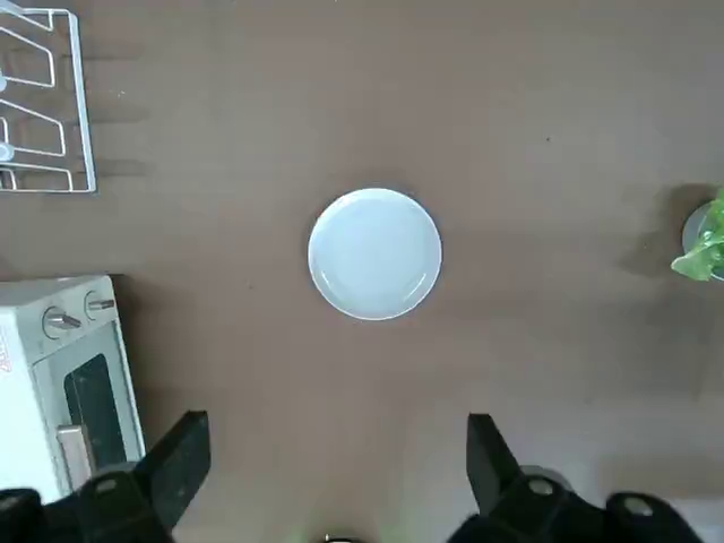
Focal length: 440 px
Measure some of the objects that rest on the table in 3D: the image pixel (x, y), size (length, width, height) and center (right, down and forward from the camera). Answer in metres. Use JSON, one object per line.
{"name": "white plate", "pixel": [373, 253], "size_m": [0.180, 0.179, 0.016], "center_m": [0.017, -0.023, 0.620]}

